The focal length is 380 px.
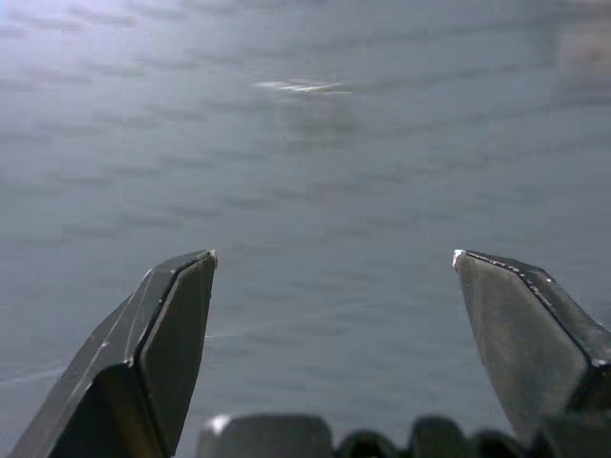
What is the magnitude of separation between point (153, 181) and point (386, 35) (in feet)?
0.567

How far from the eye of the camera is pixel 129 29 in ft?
0.730

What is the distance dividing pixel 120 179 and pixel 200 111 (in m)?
0.064

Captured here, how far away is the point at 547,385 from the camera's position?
0.068 m

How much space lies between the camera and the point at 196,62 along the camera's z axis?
0.750 ft

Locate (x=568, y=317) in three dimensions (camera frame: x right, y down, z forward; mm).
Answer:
(48, 16, 67)

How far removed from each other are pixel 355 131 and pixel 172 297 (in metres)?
0.193

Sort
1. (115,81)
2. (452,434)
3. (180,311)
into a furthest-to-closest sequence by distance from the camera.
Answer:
(115,81), (180,311), (452,434)

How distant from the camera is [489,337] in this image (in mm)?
87

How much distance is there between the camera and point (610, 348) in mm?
61

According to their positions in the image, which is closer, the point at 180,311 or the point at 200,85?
the point at 180,311

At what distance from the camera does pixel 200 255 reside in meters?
0.095

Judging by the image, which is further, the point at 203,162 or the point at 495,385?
the point at 203,162

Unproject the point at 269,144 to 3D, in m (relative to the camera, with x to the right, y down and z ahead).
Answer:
(-0.023, -0.054, 0.236)

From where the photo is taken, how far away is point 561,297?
7.2 centimetres

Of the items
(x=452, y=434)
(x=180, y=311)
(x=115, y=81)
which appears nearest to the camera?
(x=452, y=434)

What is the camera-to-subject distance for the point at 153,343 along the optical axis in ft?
0.213

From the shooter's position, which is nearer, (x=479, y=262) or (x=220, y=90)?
(x=479, y=262)

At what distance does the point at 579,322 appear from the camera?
0.066 metres

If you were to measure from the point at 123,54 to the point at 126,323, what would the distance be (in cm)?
21.3

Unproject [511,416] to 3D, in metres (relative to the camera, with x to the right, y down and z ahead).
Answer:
(0.043, 0.039, 0.078)

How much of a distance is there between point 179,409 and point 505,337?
6.9 cm

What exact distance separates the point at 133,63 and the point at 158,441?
0.739 ft
